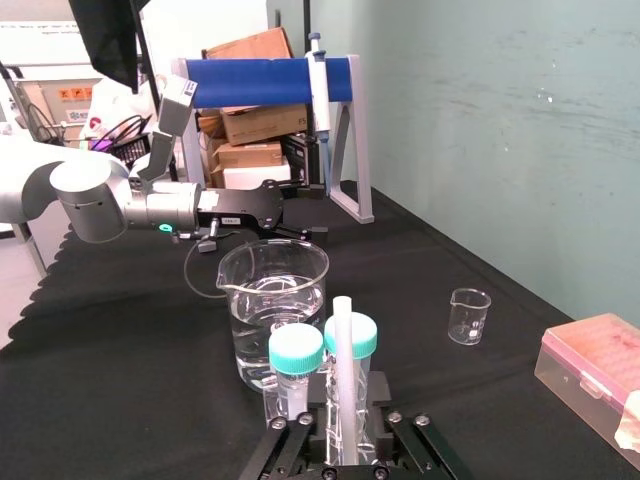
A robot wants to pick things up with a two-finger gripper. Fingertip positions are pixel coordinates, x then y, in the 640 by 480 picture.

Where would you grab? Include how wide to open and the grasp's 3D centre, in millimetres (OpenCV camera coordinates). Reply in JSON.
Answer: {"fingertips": [[438, 314], [495, 327]], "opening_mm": 60, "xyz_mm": [156, 81, 428]}

